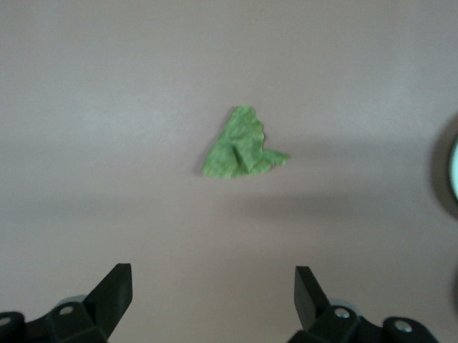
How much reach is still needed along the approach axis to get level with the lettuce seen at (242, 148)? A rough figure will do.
10 in.
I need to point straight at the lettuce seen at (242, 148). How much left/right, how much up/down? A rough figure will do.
I'd say 1 in right and 3 in up.
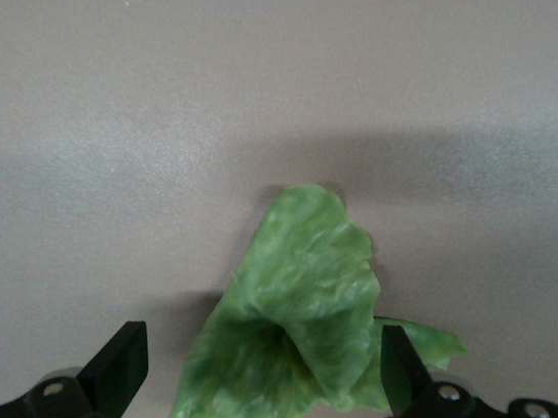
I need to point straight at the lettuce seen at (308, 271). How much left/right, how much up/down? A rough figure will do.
I'd say 1 in right and 1 in up.
